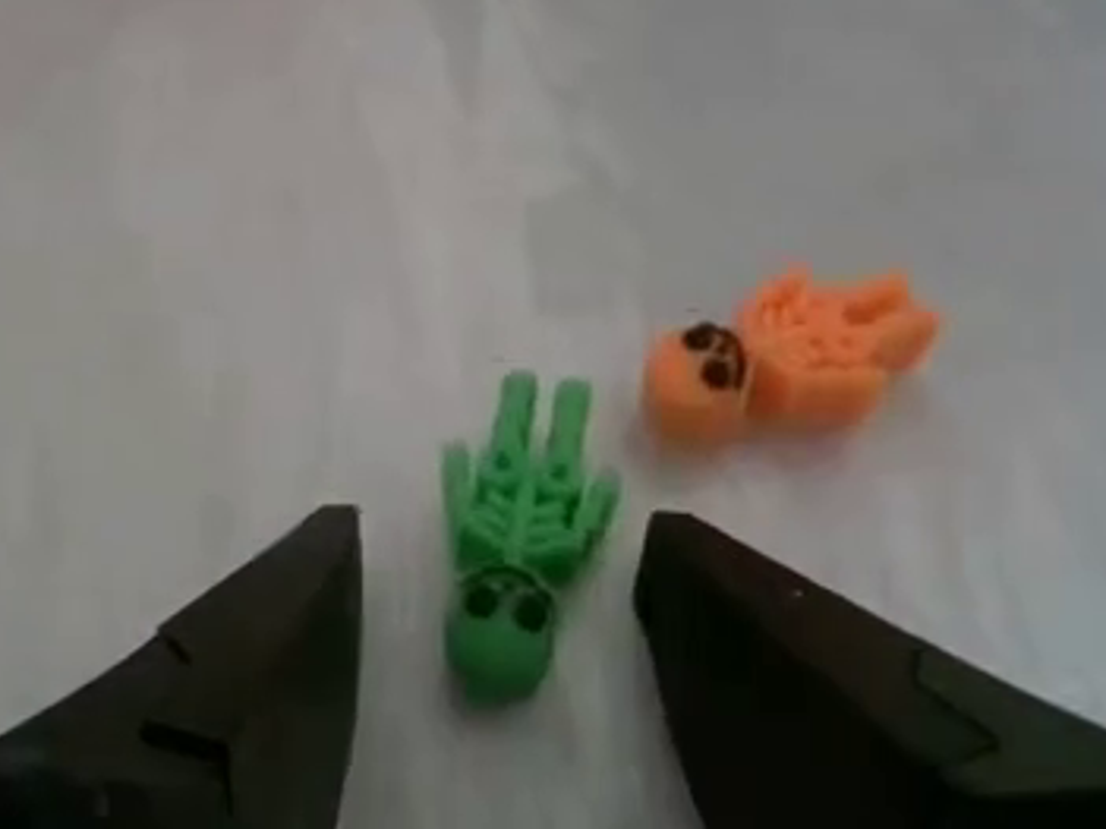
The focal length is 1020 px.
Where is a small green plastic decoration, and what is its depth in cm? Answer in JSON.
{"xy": [524, 505], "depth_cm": 11.0}
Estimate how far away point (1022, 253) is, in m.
0.142
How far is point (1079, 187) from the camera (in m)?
0.148
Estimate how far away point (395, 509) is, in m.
0.123
